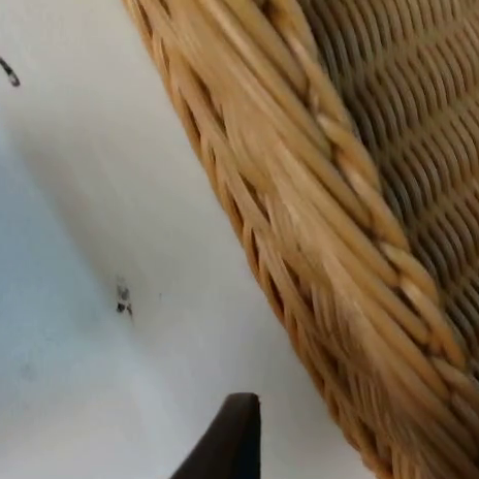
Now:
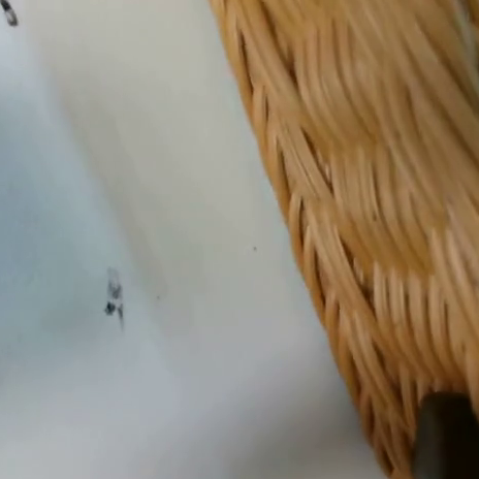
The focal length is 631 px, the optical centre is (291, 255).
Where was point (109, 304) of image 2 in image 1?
[120, 304]
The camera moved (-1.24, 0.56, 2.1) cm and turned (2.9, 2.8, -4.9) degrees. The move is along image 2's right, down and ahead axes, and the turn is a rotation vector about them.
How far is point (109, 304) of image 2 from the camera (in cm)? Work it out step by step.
Match in image 1: (120, 304)
Lens distortion: small
With the camera's turn undone = (120, 304) rotated by (-2.9, -2.8, 4.9) degrees = (81, 321)
Shift in x = 81 - 109 = -28 px
Pixels from centre = 81 - 291 = -210 px
Depth = (focal length * move right - pixels from centre * move ahead) / shift = (631 * (-1.24) - (-210) * 2.1) / (-28) = (-782.44 - (-441)) / (-28) = -341.44 / (-28) = 12.2 cm
